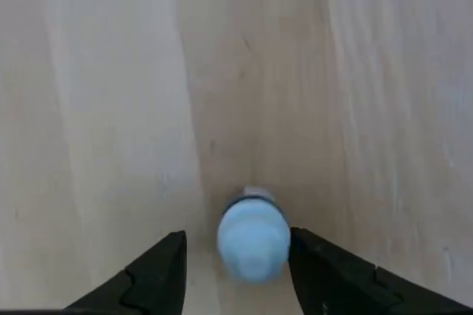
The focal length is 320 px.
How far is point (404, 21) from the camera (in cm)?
9.4
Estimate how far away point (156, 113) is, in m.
0.11
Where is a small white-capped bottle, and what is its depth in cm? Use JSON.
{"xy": [254, 239], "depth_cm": 8.0}
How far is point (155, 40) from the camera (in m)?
0.10
